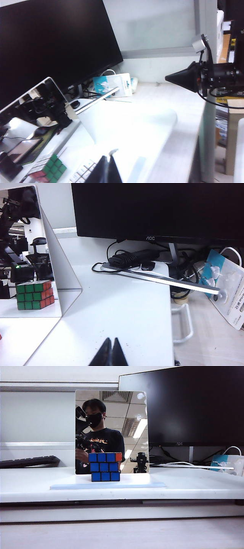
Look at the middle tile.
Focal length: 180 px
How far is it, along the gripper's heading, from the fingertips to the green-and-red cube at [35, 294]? About 0.200 m
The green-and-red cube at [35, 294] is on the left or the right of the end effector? Left
